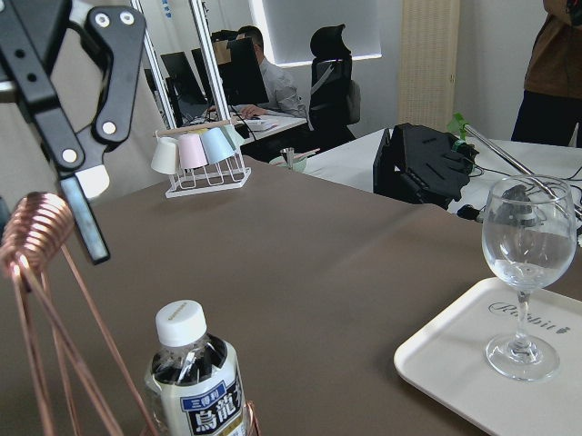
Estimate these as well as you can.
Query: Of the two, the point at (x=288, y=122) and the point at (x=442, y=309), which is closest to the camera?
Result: The point at (x=442, y=309).
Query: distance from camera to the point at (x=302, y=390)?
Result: 46.8 cm.
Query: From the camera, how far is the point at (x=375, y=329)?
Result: 53.6 cm.
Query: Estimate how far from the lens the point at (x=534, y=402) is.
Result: 39.7 cm.
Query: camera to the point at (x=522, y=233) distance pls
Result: 35.8 cm.
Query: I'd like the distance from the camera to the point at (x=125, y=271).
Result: 82.0 cm.
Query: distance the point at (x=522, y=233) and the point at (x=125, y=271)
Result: 70.2 cm.
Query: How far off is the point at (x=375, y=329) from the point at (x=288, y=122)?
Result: 194.7 cm.
